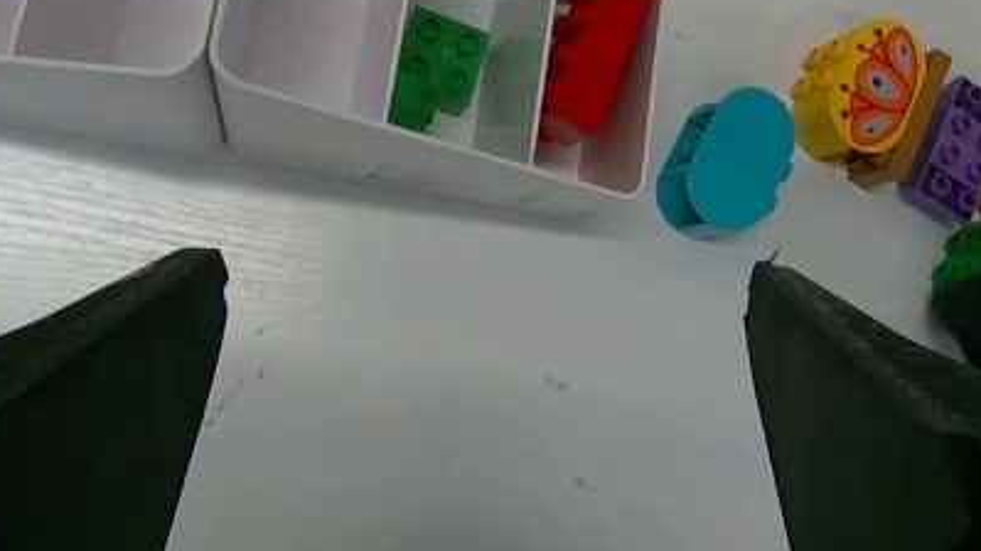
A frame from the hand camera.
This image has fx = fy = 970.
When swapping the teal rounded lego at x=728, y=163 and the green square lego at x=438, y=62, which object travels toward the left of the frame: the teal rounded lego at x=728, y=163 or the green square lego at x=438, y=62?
the teal rounded lego

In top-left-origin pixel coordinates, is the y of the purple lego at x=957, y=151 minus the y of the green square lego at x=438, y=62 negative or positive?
positive

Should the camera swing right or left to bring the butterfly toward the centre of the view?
right

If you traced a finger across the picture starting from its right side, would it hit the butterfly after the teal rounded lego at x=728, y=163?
no

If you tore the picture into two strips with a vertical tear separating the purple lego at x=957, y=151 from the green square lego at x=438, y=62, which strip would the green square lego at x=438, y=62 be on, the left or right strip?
left

